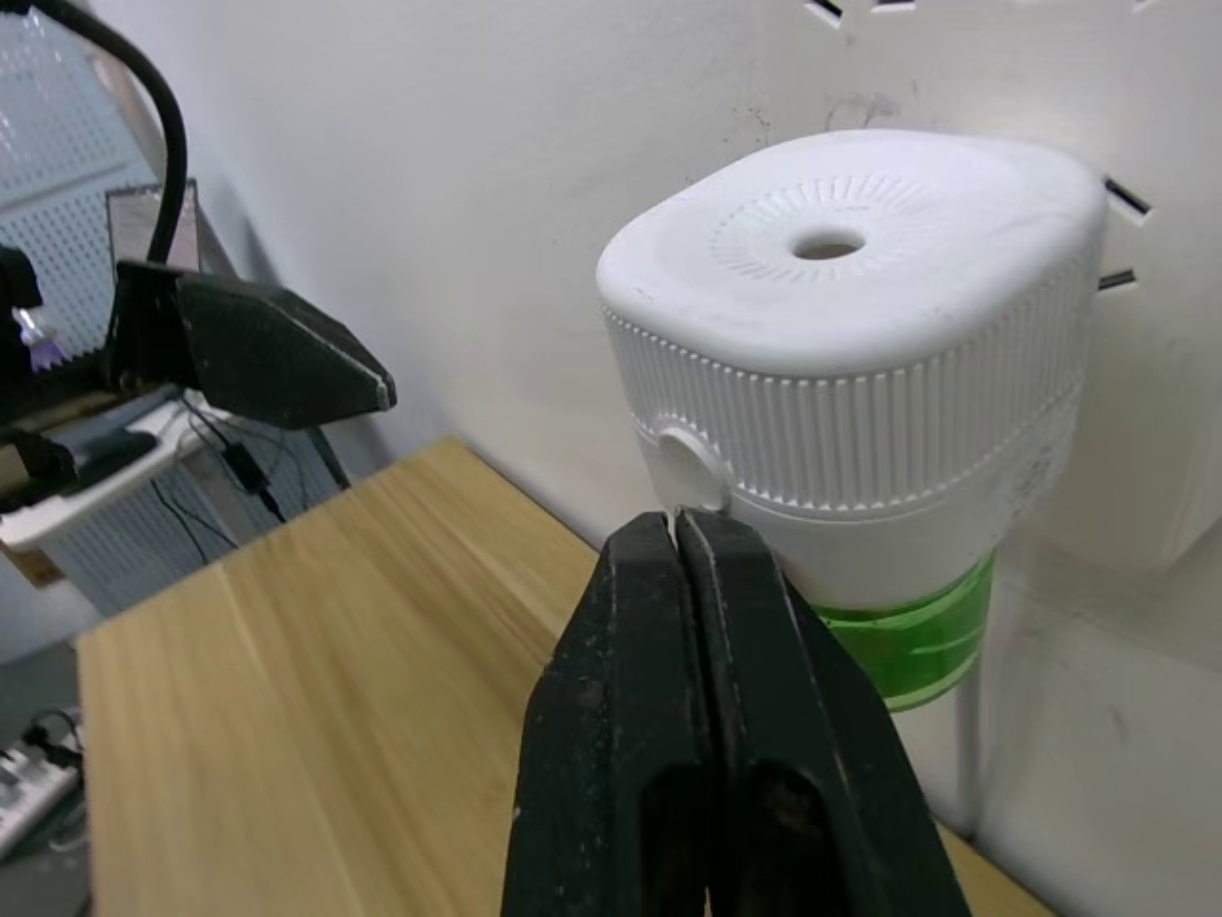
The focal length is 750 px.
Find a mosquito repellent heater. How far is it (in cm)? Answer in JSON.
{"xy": [846, 319], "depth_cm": 7.5}
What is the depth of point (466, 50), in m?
0.267
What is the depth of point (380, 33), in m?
0.316
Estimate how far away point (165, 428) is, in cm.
85.0
